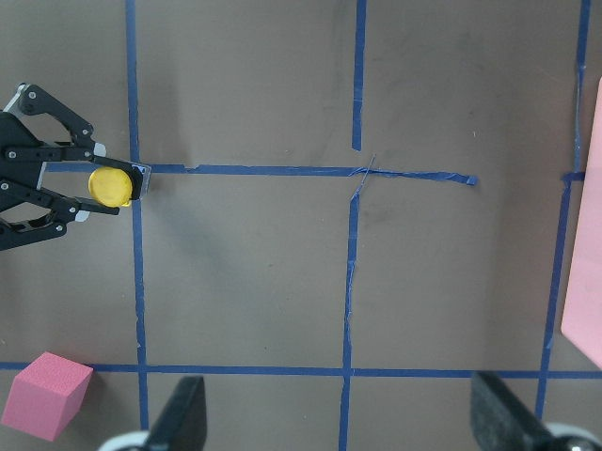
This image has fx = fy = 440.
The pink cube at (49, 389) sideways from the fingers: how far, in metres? left 0.28 m
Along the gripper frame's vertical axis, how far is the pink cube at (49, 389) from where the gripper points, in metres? down 0.15 m
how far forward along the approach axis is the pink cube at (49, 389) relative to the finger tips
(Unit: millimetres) 283 mm
